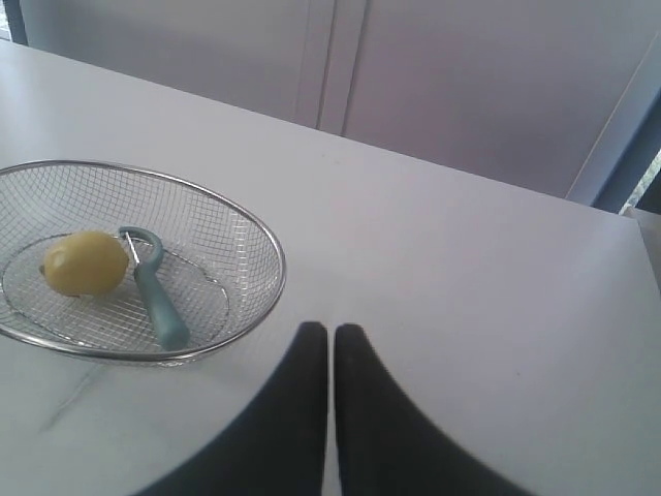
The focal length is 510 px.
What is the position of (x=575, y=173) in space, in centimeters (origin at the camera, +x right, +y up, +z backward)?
(56.8, 12.3, -118.5)

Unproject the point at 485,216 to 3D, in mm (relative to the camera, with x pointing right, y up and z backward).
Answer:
(203, 13, -664)

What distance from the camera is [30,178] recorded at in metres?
0.499

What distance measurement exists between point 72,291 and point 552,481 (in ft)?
1.365

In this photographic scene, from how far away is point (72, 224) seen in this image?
0.526 meters

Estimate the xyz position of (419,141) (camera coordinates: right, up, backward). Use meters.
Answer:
(0.217, 0.205, -1.226)

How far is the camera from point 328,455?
0.391 metres

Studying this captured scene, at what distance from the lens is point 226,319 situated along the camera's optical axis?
467 mm

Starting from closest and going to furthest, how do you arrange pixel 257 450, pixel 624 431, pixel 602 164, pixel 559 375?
pixel 257 450
pixel 624 431
pixel 559 375
pixel 602 164

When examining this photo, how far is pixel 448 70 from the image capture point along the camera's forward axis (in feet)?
3.647

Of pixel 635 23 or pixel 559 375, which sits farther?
pixel 635 23

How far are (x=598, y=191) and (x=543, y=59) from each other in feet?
1.156

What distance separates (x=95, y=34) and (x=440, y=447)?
141.5 cm

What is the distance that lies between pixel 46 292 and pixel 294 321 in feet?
0.737

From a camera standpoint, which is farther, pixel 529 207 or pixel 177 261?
pixel 529 207

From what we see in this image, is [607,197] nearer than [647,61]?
No

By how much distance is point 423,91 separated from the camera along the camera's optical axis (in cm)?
115.4

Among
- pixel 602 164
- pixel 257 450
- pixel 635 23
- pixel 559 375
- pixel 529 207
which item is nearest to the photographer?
pixel 257 450

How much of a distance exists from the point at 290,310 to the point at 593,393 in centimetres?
28.7

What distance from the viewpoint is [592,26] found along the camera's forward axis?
3.261ft

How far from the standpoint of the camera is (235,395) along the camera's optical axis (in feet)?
1.363

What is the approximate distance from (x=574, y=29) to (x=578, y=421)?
82.9cm

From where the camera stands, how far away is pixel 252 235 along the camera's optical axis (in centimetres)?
48.7
